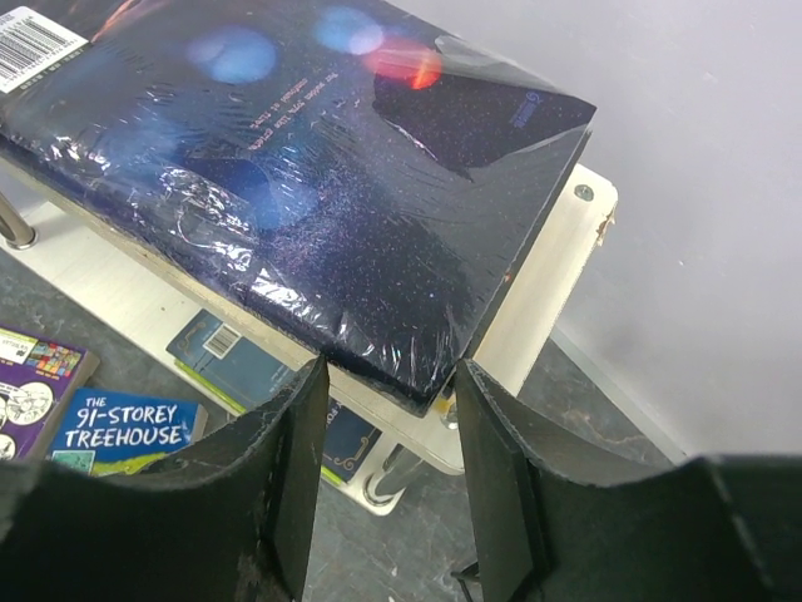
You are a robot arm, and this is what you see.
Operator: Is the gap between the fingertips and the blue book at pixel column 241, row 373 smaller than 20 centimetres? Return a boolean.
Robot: False
